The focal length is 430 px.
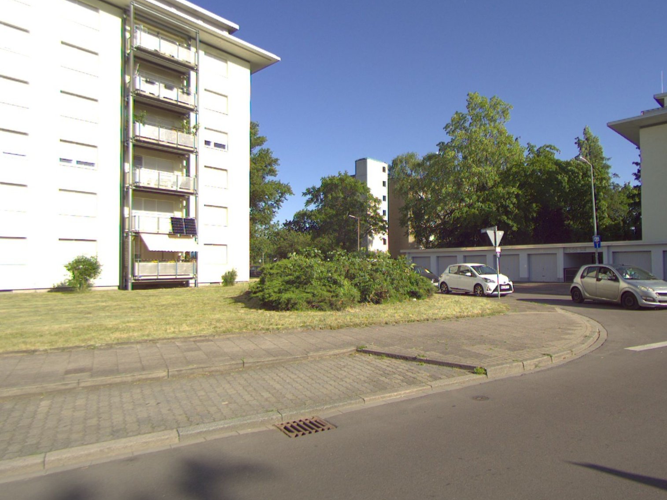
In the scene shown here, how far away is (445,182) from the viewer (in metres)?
41.6

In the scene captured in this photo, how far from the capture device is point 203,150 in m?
32.5

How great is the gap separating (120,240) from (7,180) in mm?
6253

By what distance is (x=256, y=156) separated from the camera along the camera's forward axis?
70.6 m

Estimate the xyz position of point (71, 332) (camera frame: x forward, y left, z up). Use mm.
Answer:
(8109, 4680, -1426)

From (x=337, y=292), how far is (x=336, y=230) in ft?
170

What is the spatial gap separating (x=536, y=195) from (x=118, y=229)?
3839 cm

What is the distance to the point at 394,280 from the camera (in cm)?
1416

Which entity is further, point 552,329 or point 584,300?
point 584,300

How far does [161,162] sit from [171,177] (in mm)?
1117

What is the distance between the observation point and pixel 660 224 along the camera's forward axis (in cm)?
3179

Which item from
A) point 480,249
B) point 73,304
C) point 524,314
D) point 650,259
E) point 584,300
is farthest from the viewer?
point 480,249

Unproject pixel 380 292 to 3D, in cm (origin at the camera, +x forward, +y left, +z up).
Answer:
(1323, -144, -127)

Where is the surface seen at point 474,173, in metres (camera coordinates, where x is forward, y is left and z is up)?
(47.42, -15.75, 8.26)

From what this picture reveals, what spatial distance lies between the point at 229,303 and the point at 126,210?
1948 centimetres

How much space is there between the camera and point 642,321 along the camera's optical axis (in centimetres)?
1034

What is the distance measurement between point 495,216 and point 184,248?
26317 millimetres

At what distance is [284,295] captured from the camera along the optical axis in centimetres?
1167

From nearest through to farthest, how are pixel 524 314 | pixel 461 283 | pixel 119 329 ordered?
1. pixel 119 329
2. pixel 524 314
3. pixel 461 283

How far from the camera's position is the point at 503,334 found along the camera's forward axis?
818 centimetres

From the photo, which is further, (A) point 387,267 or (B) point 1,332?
(A) point 387,267

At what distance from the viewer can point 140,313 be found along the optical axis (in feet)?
34.8
